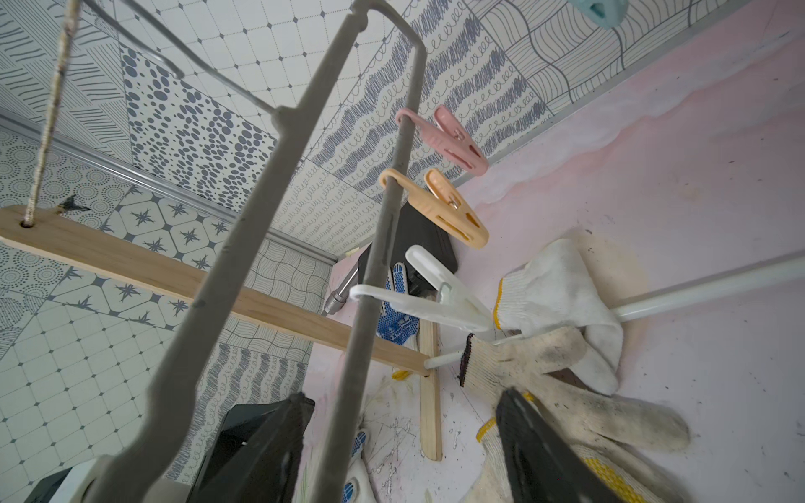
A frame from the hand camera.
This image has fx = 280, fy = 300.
[request] Distance from the end of the fingers to the thin white rod located at (683, 297), please.
[reply] 28.9 cm
